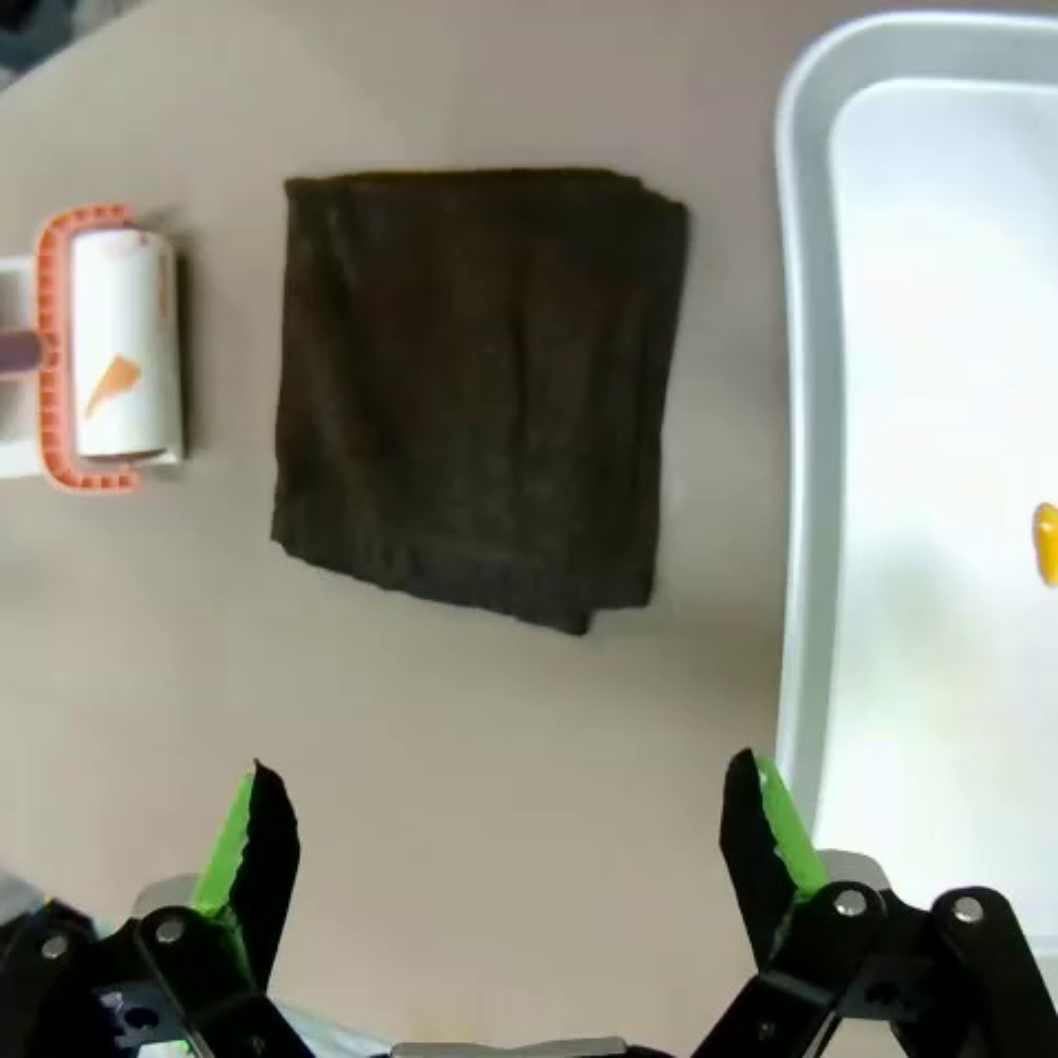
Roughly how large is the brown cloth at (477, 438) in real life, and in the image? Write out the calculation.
True span ≈ 16.7 cm
Opposite edges: (470, 604), (489, 173)
Span in pixels = √((489 - 470)² + (604 - 173)²) = 431 px
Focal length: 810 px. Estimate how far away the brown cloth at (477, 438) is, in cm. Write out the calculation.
Distance from the camera = focal length · true span / span in pixels = 810 · 16.7 / 431 = 31.4 cm
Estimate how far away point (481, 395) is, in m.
0.296
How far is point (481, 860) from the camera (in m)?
0.342
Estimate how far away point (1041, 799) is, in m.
0.232
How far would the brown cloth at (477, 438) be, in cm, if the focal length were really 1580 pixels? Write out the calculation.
Distance from the camera = focal length · true span / span in pixels = 1580 · 16.7 / 431 = 61.2 cm
